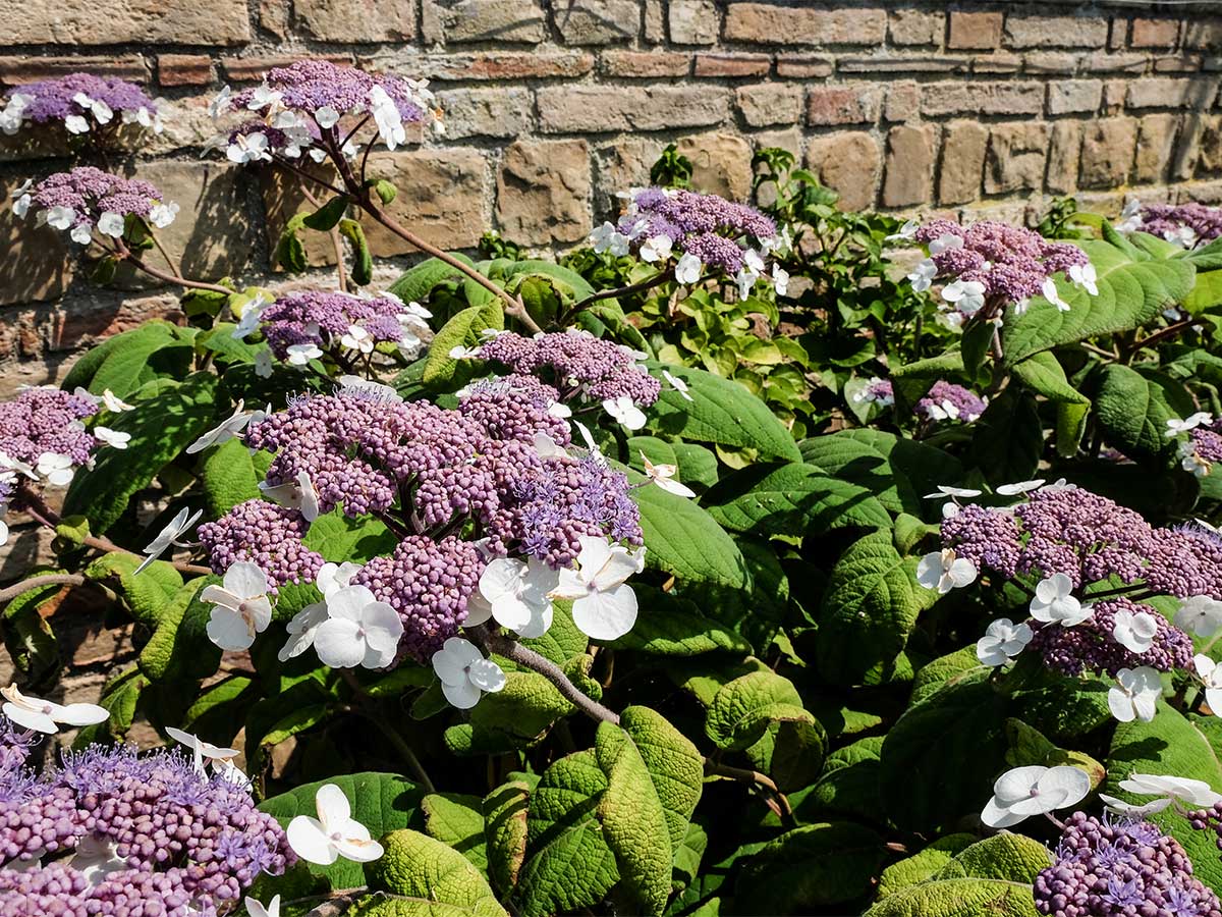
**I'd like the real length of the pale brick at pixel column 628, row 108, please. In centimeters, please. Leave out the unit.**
20.3

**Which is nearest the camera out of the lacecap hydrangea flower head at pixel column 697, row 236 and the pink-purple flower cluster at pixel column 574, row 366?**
pink-purple flower cluster

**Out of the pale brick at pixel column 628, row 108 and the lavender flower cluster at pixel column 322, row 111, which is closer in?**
lavender flower cluster

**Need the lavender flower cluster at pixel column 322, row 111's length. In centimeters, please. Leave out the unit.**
15.5

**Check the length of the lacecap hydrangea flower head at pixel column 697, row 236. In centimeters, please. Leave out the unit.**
13.6

